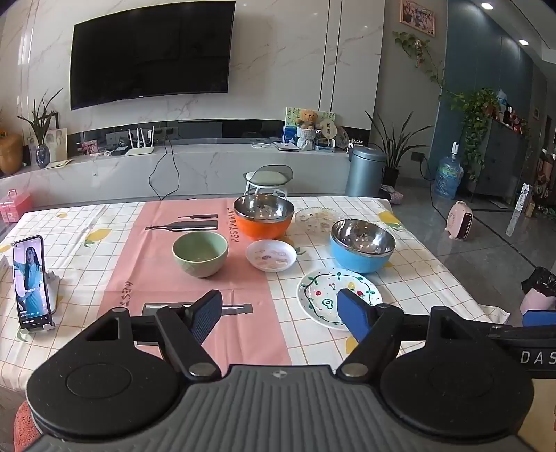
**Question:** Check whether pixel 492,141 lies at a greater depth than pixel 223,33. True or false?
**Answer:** True

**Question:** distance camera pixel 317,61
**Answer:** Around 1.57 meters

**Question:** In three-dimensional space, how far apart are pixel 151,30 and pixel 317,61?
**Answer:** Around 1.19 meters

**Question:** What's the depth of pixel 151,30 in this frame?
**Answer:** Around 1.14 meters

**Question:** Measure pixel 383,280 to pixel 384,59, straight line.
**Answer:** Around 1.99 meters

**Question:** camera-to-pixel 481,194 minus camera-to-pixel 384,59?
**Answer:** Around 0.65 meters

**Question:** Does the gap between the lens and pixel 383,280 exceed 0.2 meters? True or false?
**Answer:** True

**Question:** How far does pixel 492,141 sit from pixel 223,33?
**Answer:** Around 2.62 meters

